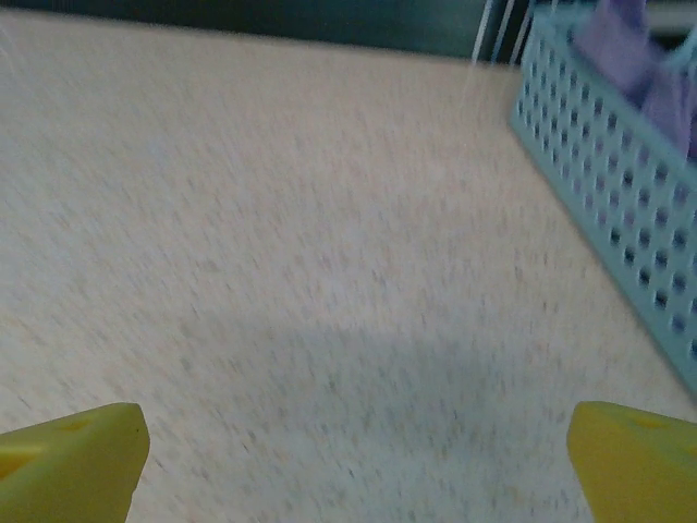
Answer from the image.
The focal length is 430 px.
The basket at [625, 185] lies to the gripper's right.
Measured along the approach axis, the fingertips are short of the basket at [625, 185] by 16 cm.
